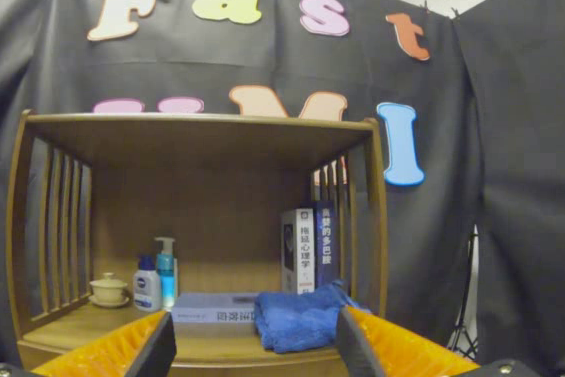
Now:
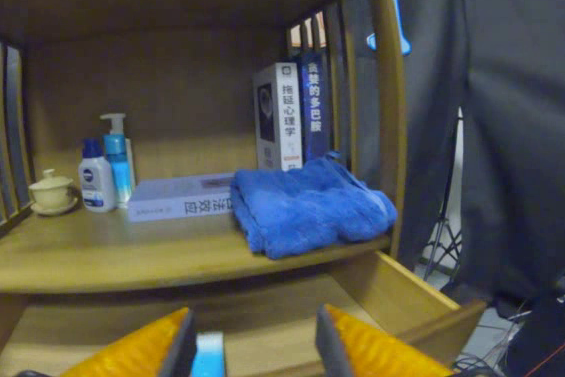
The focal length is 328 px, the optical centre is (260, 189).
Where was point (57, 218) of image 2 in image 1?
[111, 310]
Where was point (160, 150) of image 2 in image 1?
[201, 270]
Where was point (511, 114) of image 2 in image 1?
[520, 222]
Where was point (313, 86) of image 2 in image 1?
[325, 228]
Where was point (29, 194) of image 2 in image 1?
[89, 288]
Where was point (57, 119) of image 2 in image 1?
[117, 231]
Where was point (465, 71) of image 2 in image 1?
[480, 189]
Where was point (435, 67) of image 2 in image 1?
[447, 193]
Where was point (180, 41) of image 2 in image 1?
[224, 179]
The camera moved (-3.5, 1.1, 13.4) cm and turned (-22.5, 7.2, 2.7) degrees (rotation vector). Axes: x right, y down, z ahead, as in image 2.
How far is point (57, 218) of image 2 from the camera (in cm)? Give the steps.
Same point in image 1: (111, 310)
Lens distortion: too large to triangulate
Depth ≈ 47.1 cm
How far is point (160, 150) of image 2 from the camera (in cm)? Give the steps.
Same point in image 1: (201, 270)
Lens distortion: too large to triangulate
Depth ≈ 59.4 cm
